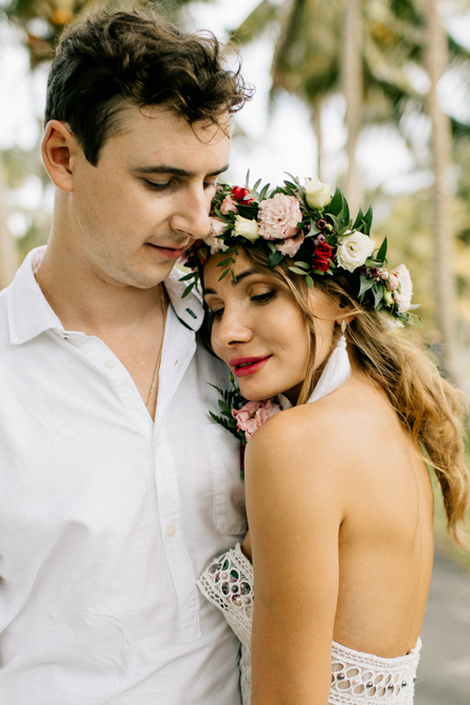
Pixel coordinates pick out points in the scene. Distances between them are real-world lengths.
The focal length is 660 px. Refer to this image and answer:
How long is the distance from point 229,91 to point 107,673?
5.22ft

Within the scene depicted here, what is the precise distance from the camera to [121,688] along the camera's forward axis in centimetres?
167

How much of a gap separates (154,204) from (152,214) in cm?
2

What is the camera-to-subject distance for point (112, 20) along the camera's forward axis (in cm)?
181

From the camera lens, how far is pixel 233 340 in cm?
189

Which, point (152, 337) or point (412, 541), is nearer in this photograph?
point (412, 541)

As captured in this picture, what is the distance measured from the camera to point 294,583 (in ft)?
4.73

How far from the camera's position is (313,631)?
144 cm

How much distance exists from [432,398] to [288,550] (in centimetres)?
79

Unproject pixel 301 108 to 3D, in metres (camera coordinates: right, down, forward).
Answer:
(2.02, -7.32, 20.29)

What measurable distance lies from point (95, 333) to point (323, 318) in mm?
686

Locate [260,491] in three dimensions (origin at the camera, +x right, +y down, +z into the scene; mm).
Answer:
(61, 326, 1510)

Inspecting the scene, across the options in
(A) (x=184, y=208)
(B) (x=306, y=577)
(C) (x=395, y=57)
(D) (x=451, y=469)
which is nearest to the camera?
(B) (x=306, y=577)

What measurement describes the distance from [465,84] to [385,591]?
16831 mm

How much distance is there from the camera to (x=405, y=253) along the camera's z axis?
26495 millimetres

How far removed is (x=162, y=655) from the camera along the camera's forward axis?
68.1 inches

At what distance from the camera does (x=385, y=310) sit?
212cm

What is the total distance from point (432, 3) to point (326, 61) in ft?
24.5

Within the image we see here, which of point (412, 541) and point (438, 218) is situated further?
point (438, 218)

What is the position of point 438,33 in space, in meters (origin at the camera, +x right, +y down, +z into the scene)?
(3.27, -5.08, 10.73)

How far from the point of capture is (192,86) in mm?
1745

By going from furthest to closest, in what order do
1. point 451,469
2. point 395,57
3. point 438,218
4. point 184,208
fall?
point 395,57 → point 438,218 → point 451,469 → point 184,208

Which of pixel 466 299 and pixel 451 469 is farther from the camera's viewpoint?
pixel 466 299
